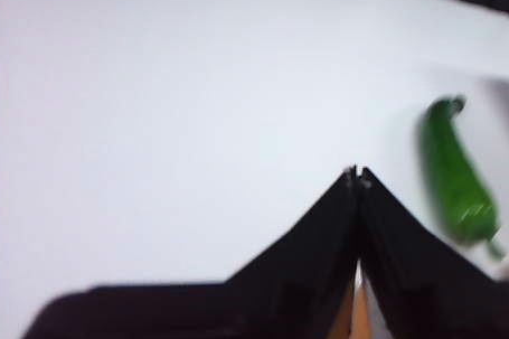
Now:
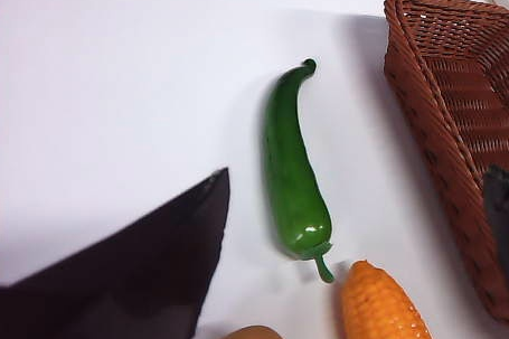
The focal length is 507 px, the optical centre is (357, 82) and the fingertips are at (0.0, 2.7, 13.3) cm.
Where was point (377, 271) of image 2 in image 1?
out of view
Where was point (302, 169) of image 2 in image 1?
[462, 159]
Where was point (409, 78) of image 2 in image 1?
out of view
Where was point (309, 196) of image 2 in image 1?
[471, 177]
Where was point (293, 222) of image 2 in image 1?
[457, 199]
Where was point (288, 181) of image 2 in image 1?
[448, 164]
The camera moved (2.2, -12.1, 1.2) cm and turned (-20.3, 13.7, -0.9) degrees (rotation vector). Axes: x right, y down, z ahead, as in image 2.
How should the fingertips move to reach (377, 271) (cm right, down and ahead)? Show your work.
Same point in image 1: out of view, so can't triangulate
Estimated depth ~ 30.1 cm
Right of the camera = (x - centre x) * depth / focal length = (377 - 357) * 30.1 / 507 = 1.2 cm
Down from the camera = (y - centre y) * depth / focal length = (271 - 82) * 30.1 / 507 = 11.2 cm
From the fingertips = (right, down, depth) - fingertips = (1.2, 11.2, 30.1) - (0.0, 2.7, 13.3) = (1.2, 8.5, 16.8) cm
Between the fingers? no
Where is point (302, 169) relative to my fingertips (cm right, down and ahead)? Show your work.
Same point in image 1: (462, 159)
Lens distortion: small
With the camera's turn undone = (462, 159) rotated by (20.3, -13.7, 0.9) degrees = (339, -23)
Parallax in y = -23 - 169 = -192 px
Pixels from centre = -23 - 82 = -105 px
Depth = (focal length * move down - pixels from centre * move ahead) / parallax = (507 * (-12.1) - (-105) * 1.2) / (-192) = (-6134.7 - (-126)) / (-192) = -6008.7 / (-192) = 31.3 cm
Right of the camera = (x - centre x) * depth / focal length = (302 - 357) * 31.3 / 507 = -3.4 cm
Down from the camera = (y - centre y) * depth / focal length = (169 - 82) * 31.3 / 507 = 5.4 cm
From the fingertips = (right, down, depth) - fingertips = (-3.4, 5.4, 31.3) - (0.0, 2.7, 13.3) = (-3.4, 2.7, 18.0) cm
Between the fingers? no
